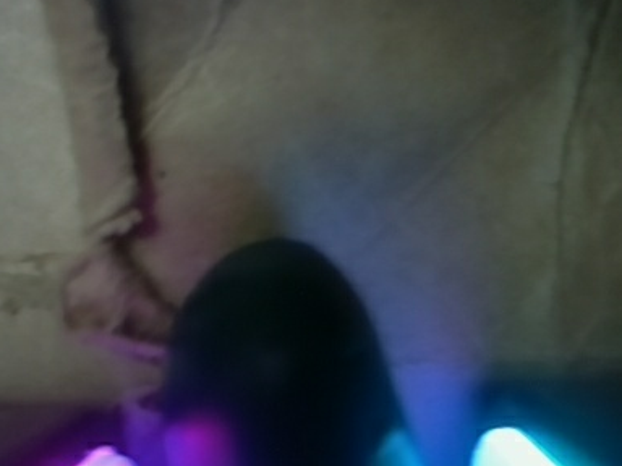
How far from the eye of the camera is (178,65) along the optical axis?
0.201 ft

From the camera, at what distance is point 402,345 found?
69mm

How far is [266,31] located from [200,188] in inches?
0.78

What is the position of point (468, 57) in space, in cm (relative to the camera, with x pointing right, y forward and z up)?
(2.0, 6.7, 2.2)

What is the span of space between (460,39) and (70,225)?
0.171 ft

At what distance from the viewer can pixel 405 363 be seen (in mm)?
69

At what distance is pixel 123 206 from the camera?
0.202 feet

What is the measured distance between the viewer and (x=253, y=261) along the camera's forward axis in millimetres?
64

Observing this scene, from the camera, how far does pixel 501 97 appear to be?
0.068 metres

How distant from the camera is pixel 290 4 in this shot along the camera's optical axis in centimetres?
6.2

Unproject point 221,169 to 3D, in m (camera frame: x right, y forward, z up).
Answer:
(-0.011, 0.063, 0.008)

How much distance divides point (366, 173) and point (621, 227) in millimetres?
35

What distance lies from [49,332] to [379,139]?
0.046m

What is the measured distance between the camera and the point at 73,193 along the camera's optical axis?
0.199 feet
